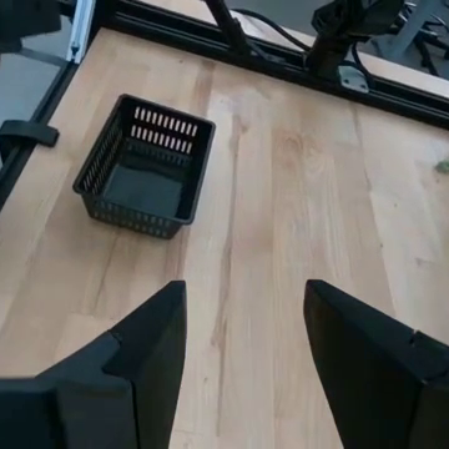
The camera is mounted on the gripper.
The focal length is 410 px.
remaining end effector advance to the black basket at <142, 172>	35.6 cm
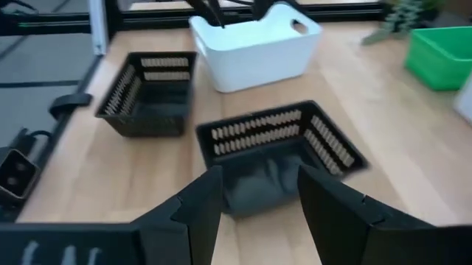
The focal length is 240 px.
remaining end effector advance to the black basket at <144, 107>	26.8 cm
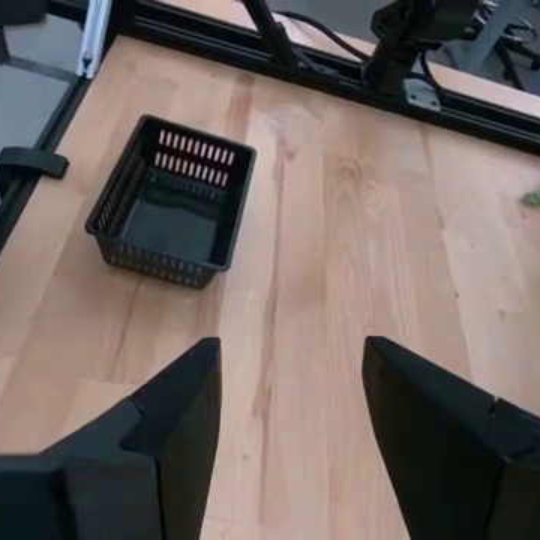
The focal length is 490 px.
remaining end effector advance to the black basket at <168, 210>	35.3 cm
